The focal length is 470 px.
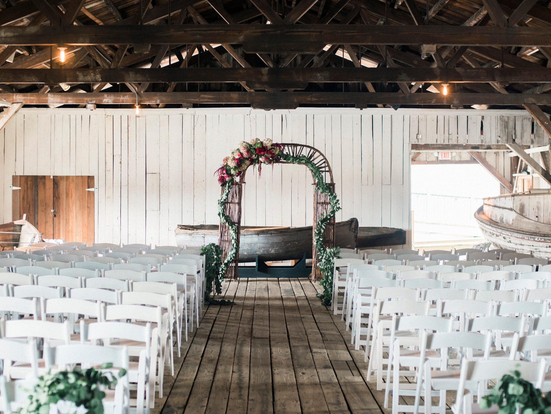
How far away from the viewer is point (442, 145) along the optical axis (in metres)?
14.5

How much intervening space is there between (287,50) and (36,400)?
5.47m

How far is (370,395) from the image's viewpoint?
12.6 ft

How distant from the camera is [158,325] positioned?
336 cm

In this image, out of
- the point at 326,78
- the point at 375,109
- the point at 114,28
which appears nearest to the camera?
the point at 114,28

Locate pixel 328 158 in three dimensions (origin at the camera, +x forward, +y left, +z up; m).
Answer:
(13.34, -1.52, 1.38)

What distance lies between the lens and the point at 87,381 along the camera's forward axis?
2.03 metres

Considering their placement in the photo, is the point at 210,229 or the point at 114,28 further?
the point at 210,229

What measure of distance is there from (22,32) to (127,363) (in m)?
5.59

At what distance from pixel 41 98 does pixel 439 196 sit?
17.9 m

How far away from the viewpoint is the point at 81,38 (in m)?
6.36

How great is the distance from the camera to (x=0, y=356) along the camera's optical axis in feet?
8.32

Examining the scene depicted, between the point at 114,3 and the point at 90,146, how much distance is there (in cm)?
527

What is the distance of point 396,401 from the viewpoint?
3.35 metres

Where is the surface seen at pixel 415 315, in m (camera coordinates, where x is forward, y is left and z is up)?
(3.80, -1.13, -0.88)

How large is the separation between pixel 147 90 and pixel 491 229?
9703 mm

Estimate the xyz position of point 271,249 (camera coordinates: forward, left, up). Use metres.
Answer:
(9.61, 0.08, -0.87)

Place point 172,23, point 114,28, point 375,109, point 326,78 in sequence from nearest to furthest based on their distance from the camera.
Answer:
point 114,28 → point 326,78 → point 172,23 → point 375,109

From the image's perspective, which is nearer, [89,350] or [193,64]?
[89,350]

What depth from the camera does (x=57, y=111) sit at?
522 inches

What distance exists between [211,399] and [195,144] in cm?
1028

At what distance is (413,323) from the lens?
10.6 ft

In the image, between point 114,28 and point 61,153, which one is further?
point 61,153
